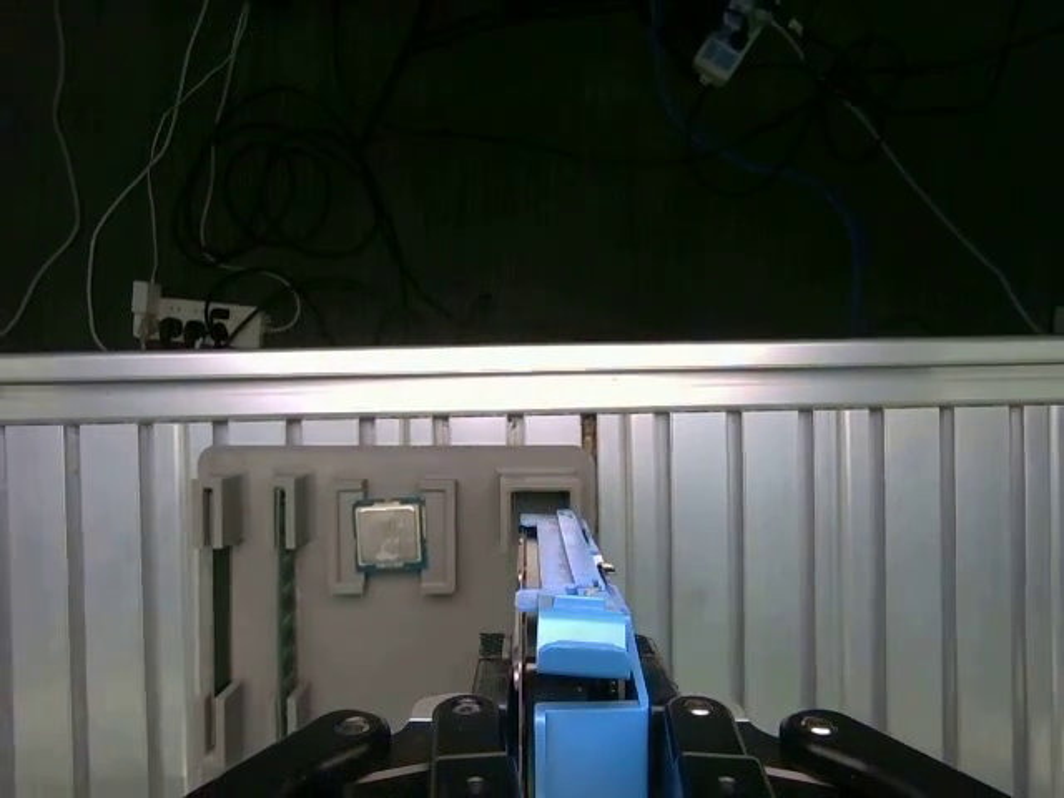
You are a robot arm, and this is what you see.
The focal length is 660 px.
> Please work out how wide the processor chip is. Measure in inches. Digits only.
1.4
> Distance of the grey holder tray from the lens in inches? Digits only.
13.5
